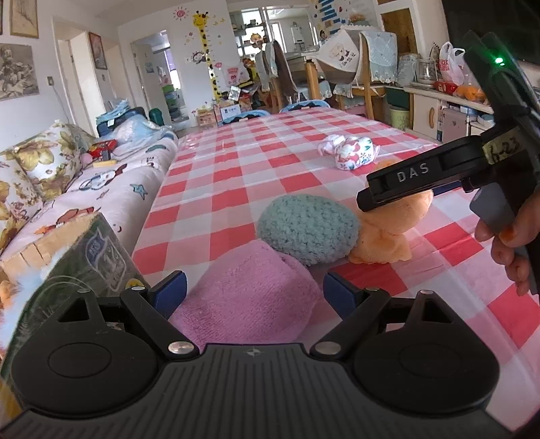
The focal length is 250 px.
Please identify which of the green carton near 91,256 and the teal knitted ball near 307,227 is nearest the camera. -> The green carton, by the look of it.
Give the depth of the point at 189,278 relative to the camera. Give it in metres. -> I'd say 0.233 metres.
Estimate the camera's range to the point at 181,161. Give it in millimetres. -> Around 590 millimetres.
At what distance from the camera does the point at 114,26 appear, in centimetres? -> It's about 259.9 centimetres away.
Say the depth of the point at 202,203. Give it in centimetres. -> Estimated at 37.1 centimetres.
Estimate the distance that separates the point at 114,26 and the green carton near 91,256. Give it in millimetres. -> Approximately 4375 millimetres.
